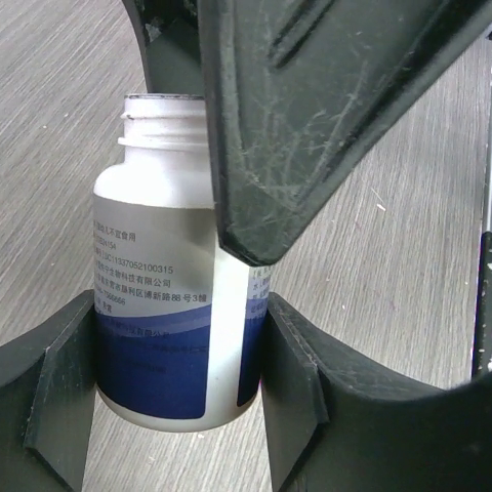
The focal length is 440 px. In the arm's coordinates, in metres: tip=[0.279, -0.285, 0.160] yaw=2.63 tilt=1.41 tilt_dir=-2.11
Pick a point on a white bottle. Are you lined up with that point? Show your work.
White bottle: at (175, 296)
Where the gripper would land, going straight down: (175, 301)
Gap right in the picture ≈ -0.006 m
Gap up in the picture ≈ -0.017 m
Picture right, in the arm's axes = (cos(yaw), sin(yaw)) = (cos(2.63), sin(2.63)) = (-0.872, 0.490)
Picture up, in the arm's axes = (-sin(yaw), cos(yaw)) = (-0.490, -0.872)
Move = gap right × picture right + gap up × picture up = -0.006 × (-0.872, 0.490) + (-0.017) × (-0.490, -0.872) = (0.014, 0.012) m
Target = tip + move = (0.279, -0.285) + (0.014, 0.012) = (0.293, -0.273) m
Distance to move = √(0.014² + 0.012²) = 0.018 m
Lined up (within 0.02 m)? 0.018 < 0.02, so yes
